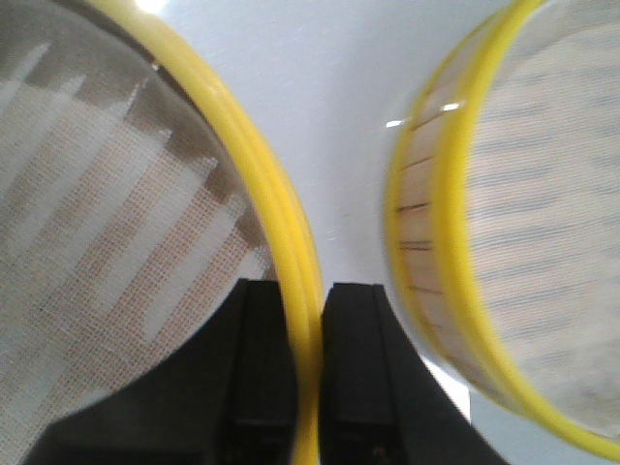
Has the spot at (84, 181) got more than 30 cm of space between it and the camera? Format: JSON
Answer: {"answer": false}
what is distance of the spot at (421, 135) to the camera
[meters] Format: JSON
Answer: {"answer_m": 0.197}
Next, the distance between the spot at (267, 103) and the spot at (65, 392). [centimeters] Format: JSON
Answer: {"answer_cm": 14.8}
